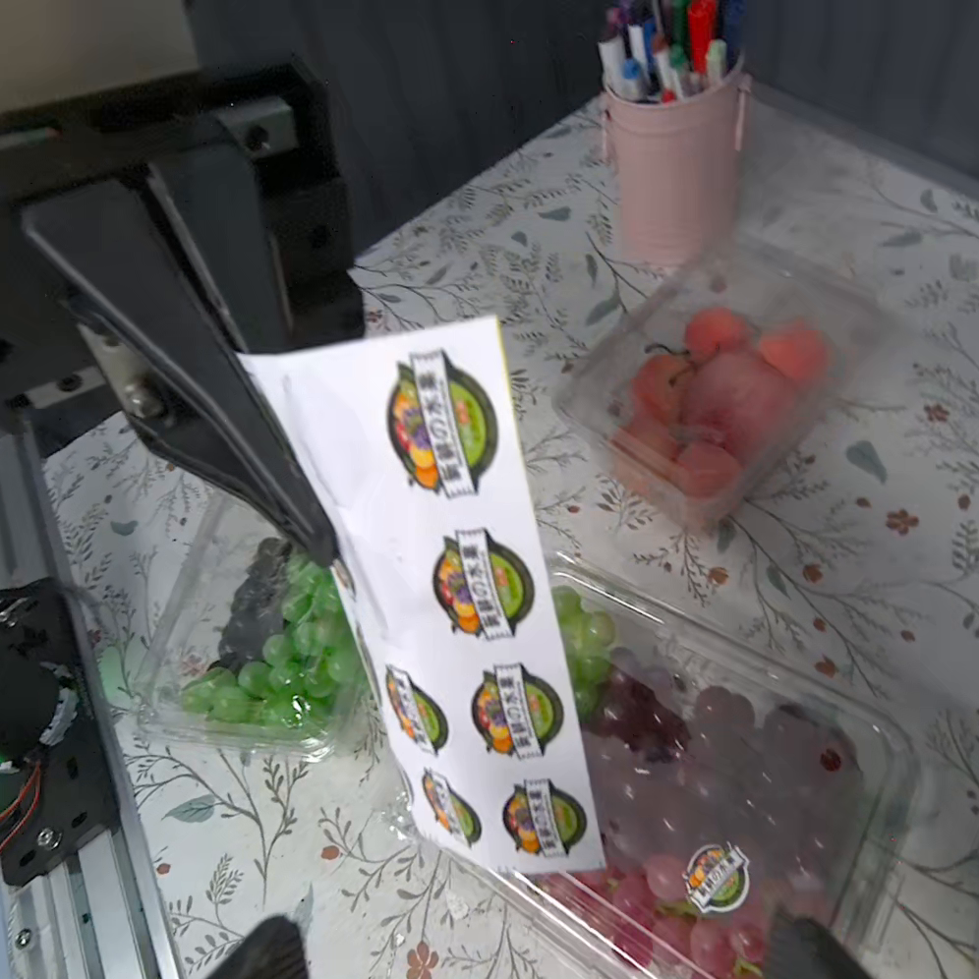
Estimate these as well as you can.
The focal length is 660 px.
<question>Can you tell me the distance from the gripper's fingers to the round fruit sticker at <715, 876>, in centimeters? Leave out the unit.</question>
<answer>16.5</answer>
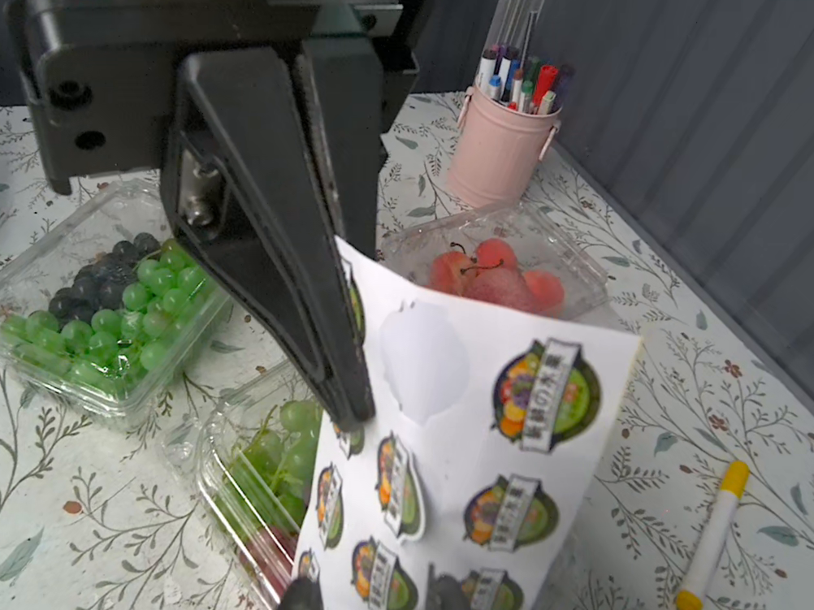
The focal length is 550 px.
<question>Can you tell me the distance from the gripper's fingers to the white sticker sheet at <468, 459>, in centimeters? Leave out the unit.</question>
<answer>2.8</answer>
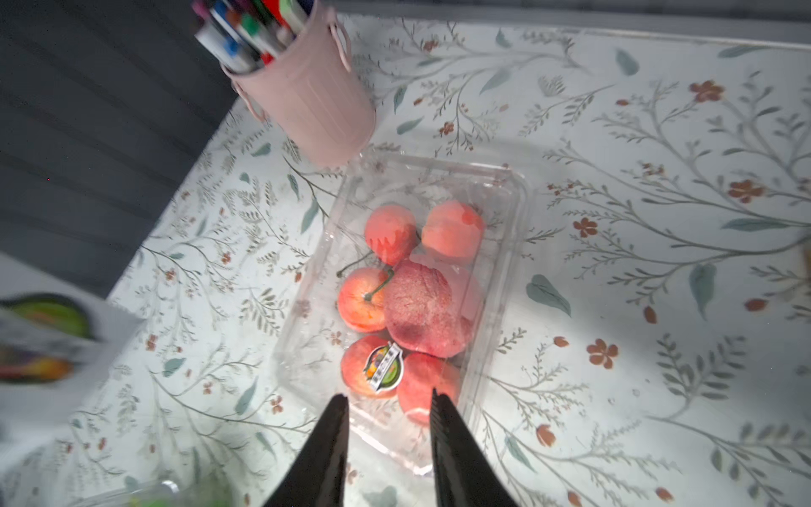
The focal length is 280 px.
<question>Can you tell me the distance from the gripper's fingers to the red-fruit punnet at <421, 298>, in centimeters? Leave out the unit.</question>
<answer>8.2</answer>
